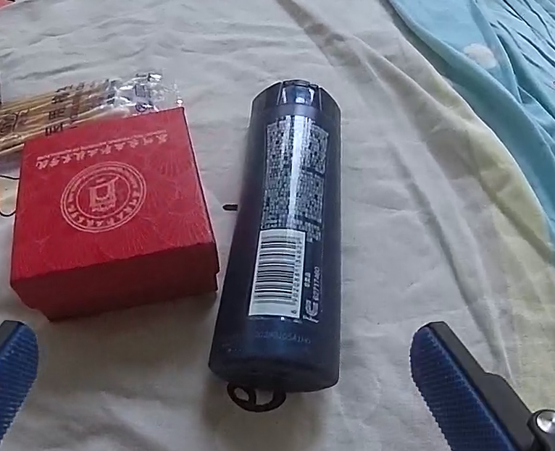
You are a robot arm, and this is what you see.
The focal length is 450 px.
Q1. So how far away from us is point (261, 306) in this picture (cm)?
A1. 14 cm

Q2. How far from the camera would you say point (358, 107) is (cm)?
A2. 24 cm

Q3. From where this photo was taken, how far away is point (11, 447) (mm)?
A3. 125 mm

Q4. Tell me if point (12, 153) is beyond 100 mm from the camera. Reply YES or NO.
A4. YES

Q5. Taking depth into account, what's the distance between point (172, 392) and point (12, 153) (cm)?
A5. 15 cm

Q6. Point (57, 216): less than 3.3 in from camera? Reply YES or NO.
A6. NO

